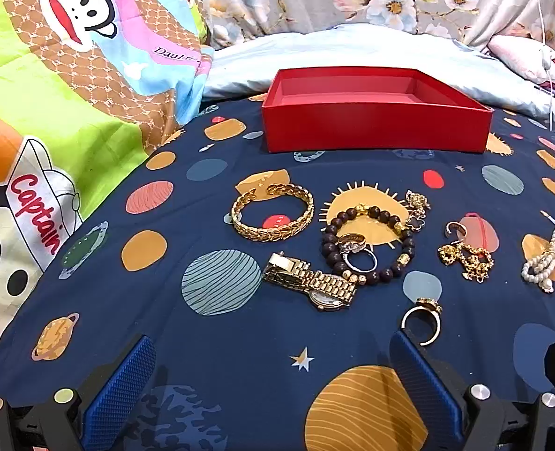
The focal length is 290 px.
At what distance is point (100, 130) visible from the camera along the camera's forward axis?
272 millimetres

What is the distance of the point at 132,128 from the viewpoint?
1.058ft

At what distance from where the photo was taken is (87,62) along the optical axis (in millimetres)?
329

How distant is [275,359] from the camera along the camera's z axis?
0.124m

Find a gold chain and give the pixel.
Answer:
(466, 258)

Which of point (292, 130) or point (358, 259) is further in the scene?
point (292, 130)

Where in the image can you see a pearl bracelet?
(546, 260)

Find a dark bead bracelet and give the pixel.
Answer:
[368,244]

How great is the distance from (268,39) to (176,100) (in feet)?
2.501

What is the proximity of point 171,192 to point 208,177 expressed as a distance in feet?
0.124

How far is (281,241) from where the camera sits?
7.33 inches

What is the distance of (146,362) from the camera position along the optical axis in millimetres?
101

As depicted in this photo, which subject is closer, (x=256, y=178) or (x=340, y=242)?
(x=340, y=242)

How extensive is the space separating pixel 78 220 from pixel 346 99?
0.405 metres

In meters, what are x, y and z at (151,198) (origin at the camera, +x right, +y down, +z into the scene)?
(-0.117, -0.027, 0.250)

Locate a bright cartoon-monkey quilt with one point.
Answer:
(11, 131)

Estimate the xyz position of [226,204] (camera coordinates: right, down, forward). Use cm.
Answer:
(-4.0, -1.7, 22.5)

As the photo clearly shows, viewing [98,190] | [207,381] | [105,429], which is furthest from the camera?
[98,190]

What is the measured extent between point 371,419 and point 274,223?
139 millimetres

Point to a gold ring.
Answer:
(422, 319)

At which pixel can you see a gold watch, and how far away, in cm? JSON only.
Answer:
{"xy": [311, 279], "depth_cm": 15.1}

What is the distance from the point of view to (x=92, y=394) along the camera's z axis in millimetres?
61

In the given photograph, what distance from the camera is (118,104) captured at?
34.5cm
